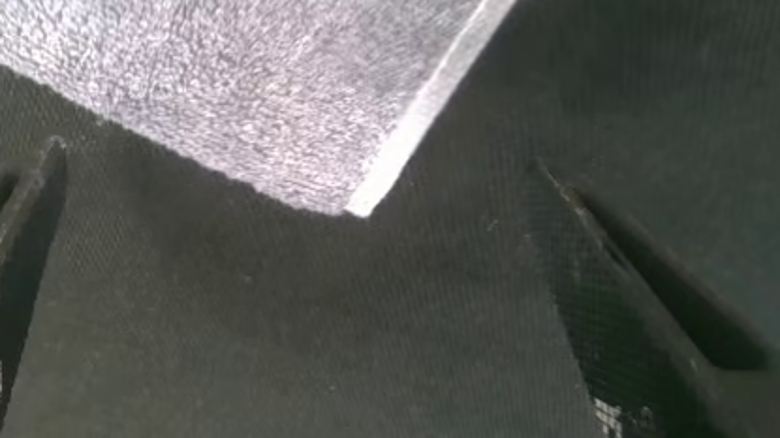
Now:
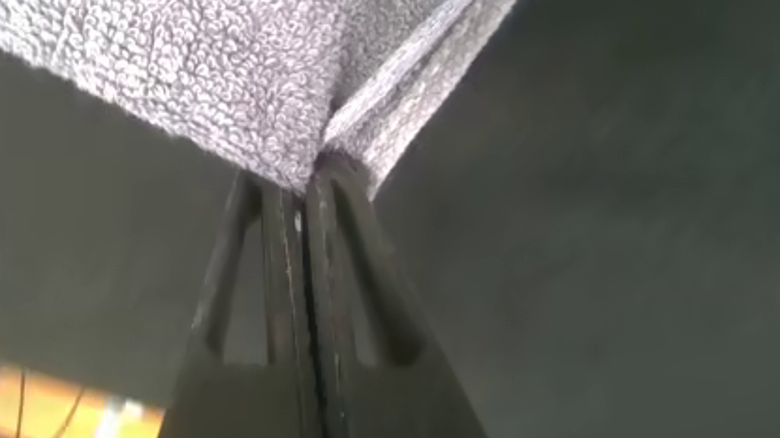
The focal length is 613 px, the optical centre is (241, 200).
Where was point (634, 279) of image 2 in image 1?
[552, 361]
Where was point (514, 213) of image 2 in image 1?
[428, 307]
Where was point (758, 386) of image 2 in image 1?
out of view
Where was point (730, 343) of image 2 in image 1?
hidden
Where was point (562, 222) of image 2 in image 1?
[475, 314]
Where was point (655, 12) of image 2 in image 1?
[522, 131]
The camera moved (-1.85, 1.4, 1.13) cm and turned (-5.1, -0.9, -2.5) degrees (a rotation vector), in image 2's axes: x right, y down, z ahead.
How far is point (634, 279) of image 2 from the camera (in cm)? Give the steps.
Match in image 1: (552, 361)
Lens distortion: small
Corrected for the turn = (552, 361) rotated by (5.1, 0.9, 2.5) degrees = (552, 318)
Shift in x = 552 − 634 = -82 px
Pixels from centre = 552 − 241 = 311 px
Depth = (focal length × move right − pixels from centre × move ahead) / shift = (613 × (-1.85) − 311 × 1.13) / (-82) = (-1134.05 − 351.43) / (-82) = -1485.48 / (-82) = 18.1 cm
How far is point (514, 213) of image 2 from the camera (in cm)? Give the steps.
Match in image 1: (428, 307)
Lens distortion: small
Corrected for the turn = (428, 307) rotated by (5.1, 0.9, 2.5) degrees = (433, 260)
Shift in x = 433 − 514 = -81 px
Pixels from centre = 433 − 241 = 192 px
Depth = (focal length × move right − pixels from centre × move ahead) / shift = (613 × (-1.85) − 192 × 1.13) / (-81) = (-1134.05 − 216.96) / (-81) = -1351.01 / (-81) = 16.7 cm
